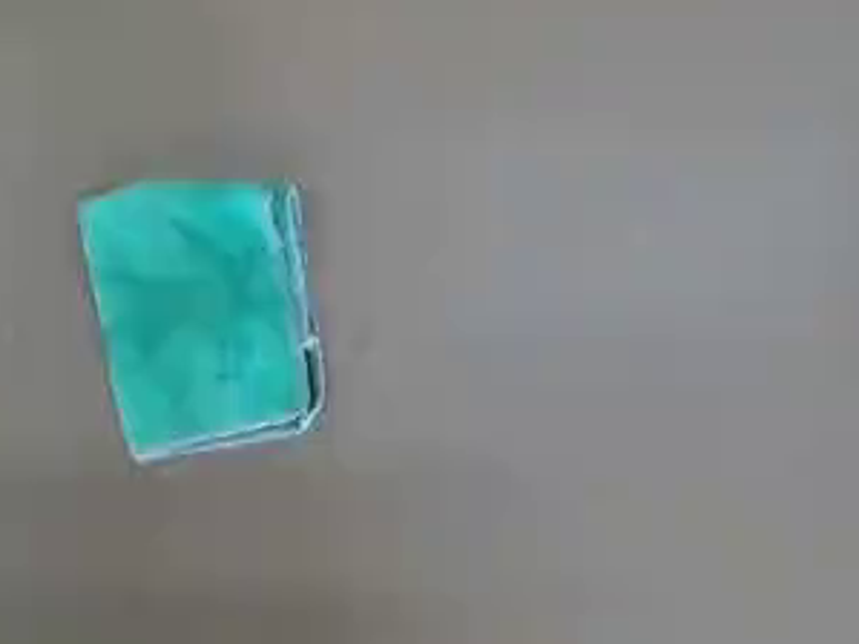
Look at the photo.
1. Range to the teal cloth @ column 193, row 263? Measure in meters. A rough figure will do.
I'd estimate 0.61 meters.
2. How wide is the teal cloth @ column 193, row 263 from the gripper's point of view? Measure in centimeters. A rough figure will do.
Around 11 centimeters across.
